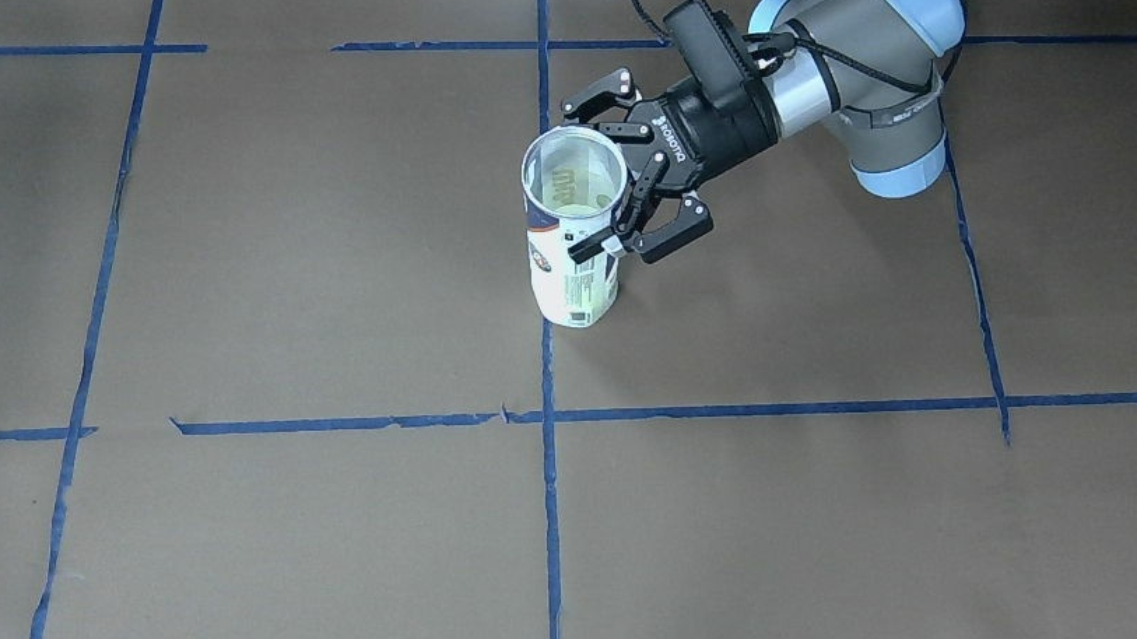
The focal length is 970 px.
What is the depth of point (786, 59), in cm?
67.2
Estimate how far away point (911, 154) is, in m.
0.76
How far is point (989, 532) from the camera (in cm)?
81.2
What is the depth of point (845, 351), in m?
0.87
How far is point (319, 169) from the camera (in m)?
0.93
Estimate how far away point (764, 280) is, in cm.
89.5
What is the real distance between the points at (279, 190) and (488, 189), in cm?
19.8
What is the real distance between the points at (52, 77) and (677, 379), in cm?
68.5
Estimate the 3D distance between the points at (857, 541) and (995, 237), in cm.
33.2
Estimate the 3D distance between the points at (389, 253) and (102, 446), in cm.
28.8
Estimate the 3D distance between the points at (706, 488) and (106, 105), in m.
0.68
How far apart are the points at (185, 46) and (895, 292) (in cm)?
74.1
